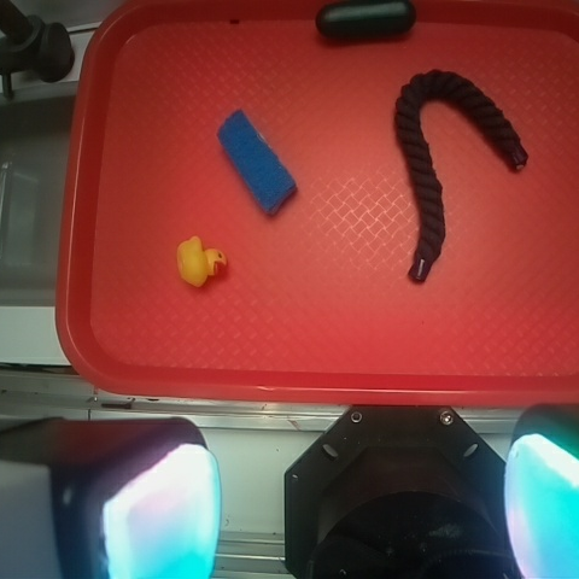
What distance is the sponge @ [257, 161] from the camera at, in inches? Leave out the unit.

10.6

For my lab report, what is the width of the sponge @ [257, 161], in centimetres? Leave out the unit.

2.7

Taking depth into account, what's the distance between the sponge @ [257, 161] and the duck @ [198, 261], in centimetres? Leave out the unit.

7.9

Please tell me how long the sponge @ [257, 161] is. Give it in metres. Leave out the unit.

0.073

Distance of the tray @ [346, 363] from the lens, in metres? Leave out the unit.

0.282

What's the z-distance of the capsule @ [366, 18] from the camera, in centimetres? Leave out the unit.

28.2

